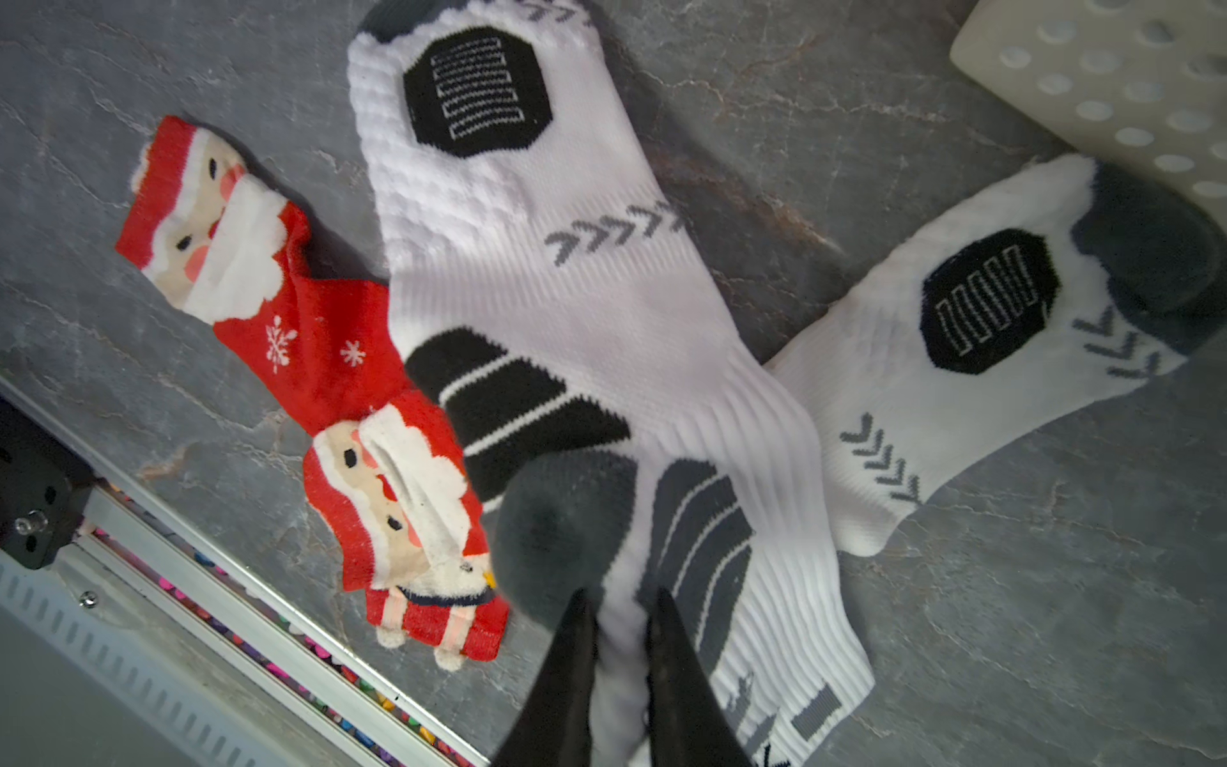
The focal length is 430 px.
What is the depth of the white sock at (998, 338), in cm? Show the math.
Actual span ≈ 8.5 cm
Opposite edges: (928, 224), (1049, 420)
Span in pixels = √((1049 − 928)² + (420 − 224)²) = 230 px
Depth = focal length × actual span ÷ span in pixels = 430 × 8.5 ÷ 230 = 15.9 cm
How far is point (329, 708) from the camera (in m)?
0.252
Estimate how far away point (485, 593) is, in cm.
21.2
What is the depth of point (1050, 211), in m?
0.147
